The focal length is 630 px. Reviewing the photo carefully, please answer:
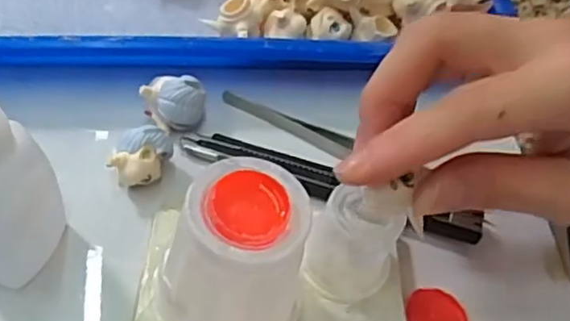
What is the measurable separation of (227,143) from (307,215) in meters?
0.103

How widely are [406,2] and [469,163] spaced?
0.418 feet

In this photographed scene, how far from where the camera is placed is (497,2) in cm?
34.0

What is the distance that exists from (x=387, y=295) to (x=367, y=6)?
0.504ft

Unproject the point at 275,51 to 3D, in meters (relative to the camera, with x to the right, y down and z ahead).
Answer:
(-0.006, -0.050, 0.304)

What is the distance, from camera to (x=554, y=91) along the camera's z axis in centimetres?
20.6

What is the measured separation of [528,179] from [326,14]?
0.472 ft

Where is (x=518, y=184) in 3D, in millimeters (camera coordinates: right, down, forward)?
(73, 9, 218)

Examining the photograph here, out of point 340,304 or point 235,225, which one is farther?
point 340,304

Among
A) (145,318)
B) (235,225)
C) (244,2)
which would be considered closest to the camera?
(235,225)

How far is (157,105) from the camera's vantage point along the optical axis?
0.290 meters

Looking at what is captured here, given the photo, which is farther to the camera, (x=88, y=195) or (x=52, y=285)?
(x=88, y=195)

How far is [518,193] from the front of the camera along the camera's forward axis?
0.219m

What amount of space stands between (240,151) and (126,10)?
0.358ft

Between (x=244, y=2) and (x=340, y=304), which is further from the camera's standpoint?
(x=244, y=2)

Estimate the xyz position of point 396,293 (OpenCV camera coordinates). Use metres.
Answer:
(0.043, 0.054, 0.258)

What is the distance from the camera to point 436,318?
263mm

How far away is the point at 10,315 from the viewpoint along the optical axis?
0.746 feet

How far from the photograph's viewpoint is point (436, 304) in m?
0.266

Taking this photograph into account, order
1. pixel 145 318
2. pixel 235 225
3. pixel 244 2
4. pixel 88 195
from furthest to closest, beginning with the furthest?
pixel 244 2 > pixel 88 195 > pixel 145 318 > pixel 235 225

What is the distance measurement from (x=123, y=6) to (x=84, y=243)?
14.5 cm

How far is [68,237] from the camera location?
9.96 inches

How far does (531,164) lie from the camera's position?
222 millimetres
